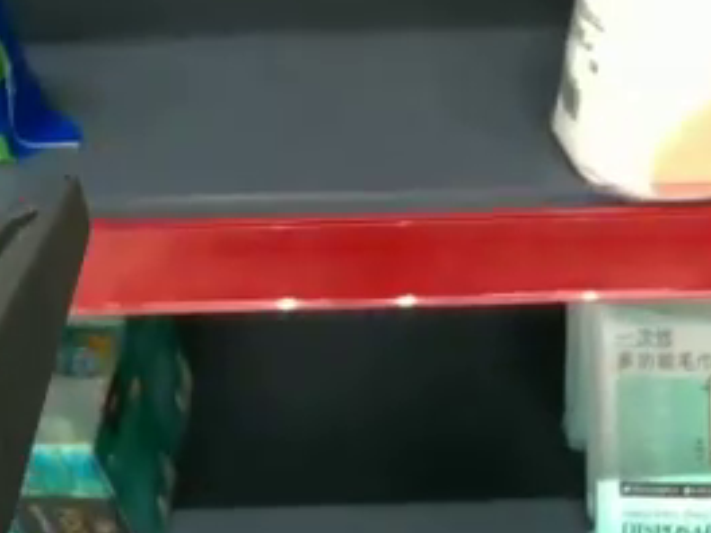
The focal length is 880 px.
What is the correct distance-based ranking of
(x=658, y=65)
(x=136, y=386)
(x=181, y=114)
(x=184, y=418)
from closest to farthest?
(x=658, y=65) → (x=181, y=114) → (x=136, y=386) → (x=184, y=418)

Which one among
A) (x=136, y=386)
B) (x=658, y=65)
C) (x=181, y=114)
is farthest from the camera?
(x=136, y=386)

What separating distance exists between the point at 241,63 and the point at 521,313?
1.447 feet

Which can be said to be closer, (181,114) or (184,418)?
(181,114)

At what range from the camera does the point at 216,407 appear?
72.7cm

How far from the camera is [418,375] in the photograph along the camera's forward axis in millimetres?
752

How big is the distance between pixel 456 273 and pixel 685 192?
96mm

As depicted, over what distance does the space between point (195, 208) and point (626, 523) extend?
0.442 meters

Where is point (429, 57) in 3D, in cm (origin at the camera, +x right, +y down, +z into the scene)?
(3.4, -10.0, 42.0)

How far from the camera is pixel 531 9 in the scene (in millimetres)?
449

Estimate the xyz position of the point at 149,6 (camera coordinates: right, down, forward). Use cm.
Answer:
(-11.0, -13.6, 45.5)

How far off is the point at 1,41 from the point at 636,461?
20.21 inches

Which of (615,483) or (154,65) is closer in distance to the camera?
(154,65)

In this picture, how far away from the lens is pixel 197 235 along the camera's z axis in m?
0.344

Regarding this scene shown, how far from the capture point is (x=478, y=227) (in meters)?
0.347

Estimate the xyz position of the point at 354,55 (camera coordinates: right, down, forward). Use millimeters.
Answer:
(-3, -102, 420)

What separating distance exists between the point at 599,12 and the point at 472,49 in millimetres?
116

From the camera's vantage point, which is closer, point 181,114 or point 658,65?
point 658,65

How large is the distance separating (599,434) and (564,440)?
70mm

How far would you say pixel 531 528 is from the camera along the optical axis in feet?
2.187

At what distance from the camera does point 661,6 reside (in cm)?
29.4

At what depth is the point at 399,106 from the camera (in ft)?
1.287

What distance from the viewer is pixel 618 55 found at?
0.315 m
